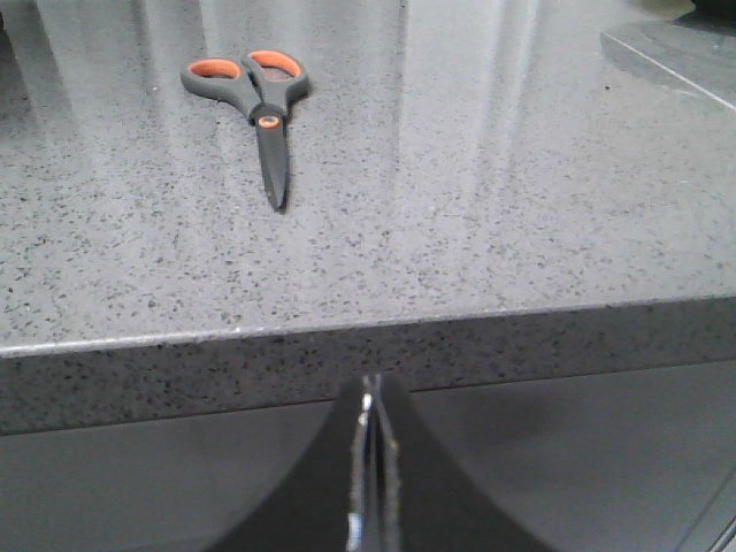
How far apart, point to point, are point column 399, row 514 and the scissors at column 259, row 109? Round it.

29 centimeters

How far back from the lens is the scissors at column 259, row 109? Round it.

33 centimeters

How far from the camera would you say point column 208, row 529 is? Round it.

25 centimeters

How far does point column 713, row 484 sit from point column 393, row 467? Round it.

29 centimeters

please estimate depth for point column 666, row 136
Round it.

34 centimeters

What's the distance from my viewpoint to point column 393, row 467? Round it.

8 centimeters

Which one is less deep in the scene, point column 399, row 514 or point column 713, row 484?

point column 399, row 514

